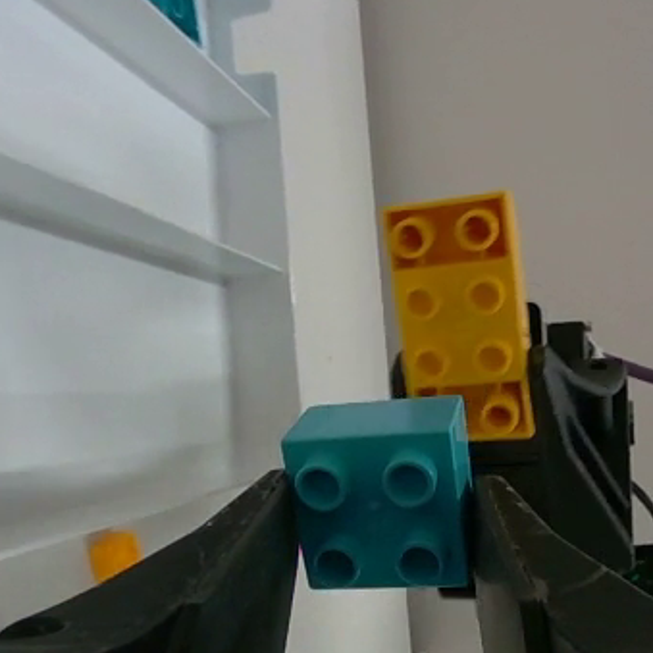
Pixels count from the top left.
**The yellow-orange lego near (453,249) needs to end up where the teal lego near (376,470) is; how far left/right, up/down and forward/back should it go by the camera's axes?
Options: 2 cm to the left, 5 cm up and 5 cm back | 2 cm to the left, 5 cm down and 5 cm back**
2 cm to the left, 5 cm down and 5 cm back

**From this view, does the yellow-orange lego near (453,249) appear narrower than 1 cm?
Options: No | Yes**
No

